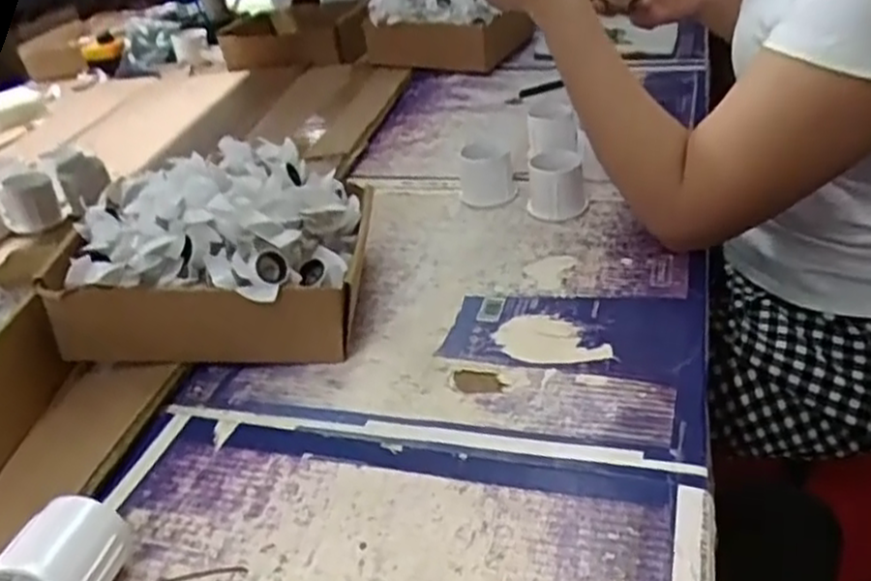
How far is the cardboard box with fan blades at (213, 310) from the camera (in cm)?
58.3
